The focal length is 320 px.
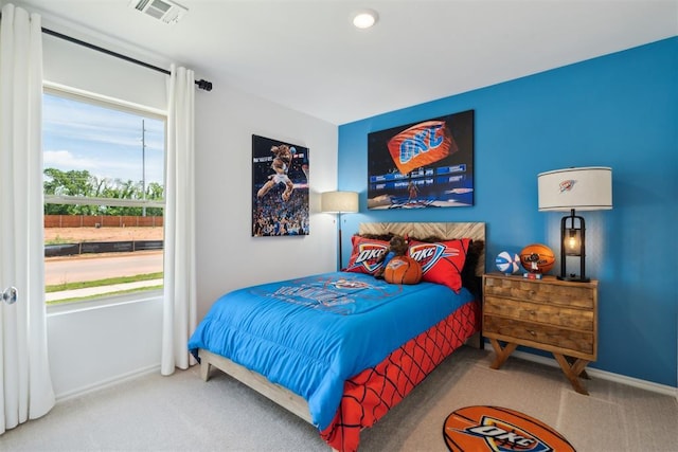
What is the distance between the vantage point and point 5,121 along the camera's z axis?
1873 mm

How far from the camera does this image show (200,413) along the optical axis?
202 cm

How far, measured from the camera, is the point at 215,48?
247cm

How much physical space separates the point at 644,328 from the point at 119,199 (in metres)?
4.17

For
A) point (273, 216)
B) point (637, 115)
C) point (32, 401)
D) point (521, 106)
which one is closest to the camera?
point (32, 401)

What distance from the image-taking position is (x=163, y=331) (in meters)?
2.56

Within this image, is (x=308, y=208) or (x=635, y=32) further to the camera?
(x=308, y=208)

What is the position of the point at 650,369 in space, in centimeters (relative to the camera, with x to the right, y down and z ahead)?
(233, 107, 236)

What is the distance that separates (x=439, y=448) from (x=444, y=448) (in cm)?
3

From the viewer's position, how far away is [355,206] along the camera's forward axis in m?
3.96

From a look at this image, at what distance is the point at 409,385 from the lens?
195cm

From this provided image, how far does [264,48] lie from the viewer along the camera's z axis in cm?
246

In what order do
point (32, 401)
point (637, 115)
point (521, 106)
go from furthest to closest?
point (521, 106), point (637, 115), point (32, 401)

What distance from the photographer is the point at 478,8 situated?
2.00 m

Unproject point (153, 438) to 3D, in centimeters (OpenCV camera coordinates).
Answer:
(-105, 120, 178)

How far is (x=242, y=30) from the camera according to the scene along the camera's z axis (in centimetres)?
224

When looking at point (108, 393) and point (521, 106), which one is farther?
point (521, 106)

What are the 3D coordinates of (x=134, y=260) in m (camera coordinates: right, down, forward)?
(-1.70, 0.29, 2.63)

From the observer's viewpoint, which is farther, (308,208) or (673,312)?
(308,208)

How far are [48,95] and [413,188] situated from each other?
3.25 m

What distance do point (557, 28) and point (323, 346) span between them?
2.63m

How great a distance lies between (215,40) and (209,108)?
28.5 inches

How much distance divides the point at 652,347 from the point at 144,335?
12.8ft
